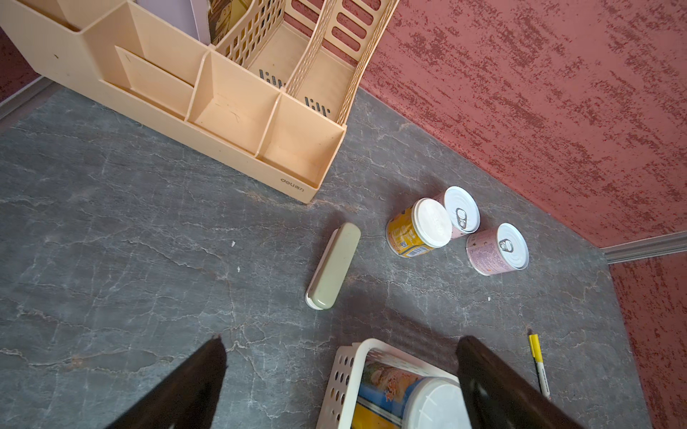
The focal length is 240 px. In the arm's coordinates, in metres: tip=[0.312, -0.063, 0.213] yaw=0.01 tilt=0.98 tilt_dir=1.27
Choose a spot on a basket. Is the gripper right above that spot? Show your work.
Basket: at (337, 392)
Spot straight below the gripper: (262, 339)
Error right in the picture ≈ 0.073 m
Error up in the picture ≈ -0.045 m
Picture right, in the arm's axes = (cos(yaw), sin(yaw)) = (cos(0.01), sin(0.01)) = (1.000, 0.010)
Picture up, in the arm's axes = (-sin(yaw), cos(yaw)) = (-0.010, 1.000)
Move = error right × picture right + error up × picture up = 0.073 × (1.000, 0.010) + (-0.045) × (-0.010, 1.000) = (0.073, -0.044) m
Target = tip + move = (0.312, -0.063) + (0.073, -0.044) = (0.385, -0.107) m
Length of the move = √(0.073² + (-0.044)²) = 0.085 m
Lined up (within 0.02 m)? 0.085 ≥ 0.02, so no
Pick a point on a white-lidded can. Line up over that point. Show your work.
White-lidded can: at (497, 247)
Spot straight below the gripper: (262, 339)
Error right in the picture ≈ 0.346 m
Error up in the picture ≈ 0.124 m
Picture right, in the arm's axes = (cos(yaw), sin(yaw)) = (cos(0.01), sin(0.01)) = (1.000, 0.010)
Picture up, in the arm's axes = (-sin(yaw), cos(yaw)) = (-0.010, 1.000)
Move = error right × picture right + error up × picture up = 0.346 × (1.000, 0.010) + 0.124 × (-0.010, 1.000) = (0.345, 0.127) m
Target = tip + move = (0.312, -0.063) + (0.345, 0.127) = (0.657, 0.064) m
Length of the move = √(0.345² + 0.127²) = 0.368 m
Already lined up (within 0.02 m)? 0.368 ≥ 0.02, so no
